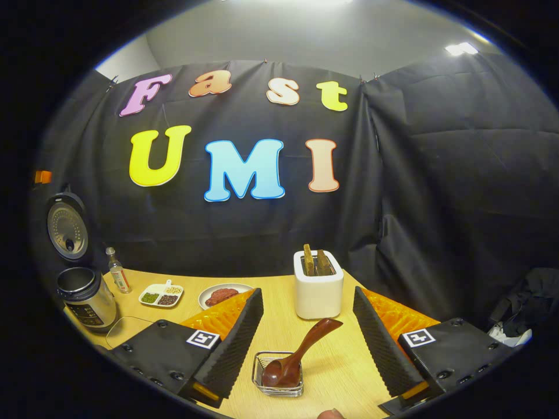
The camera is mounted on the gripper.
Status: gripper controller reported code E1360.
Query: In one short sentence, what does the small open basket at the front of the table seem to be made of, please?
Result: It seems to be made of metal wire.
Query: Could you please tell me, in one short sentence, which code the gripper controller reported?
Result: The gripper controller reported code E1360.
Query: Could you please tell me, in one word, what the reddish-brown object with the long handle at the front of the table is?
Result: Spoon
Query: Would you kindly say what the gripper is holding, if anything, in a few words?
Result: Nothing, it is empty.
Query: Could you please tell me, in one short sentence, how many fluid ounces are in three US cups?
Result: There are 24 US fluid ounces in three US cups.
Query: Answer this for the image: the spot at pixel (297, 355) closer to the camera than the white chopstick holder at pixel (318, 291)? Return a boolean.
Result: true
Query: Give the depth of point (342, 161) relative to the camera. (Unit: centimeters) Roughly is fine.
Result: Looks like 99 cm.
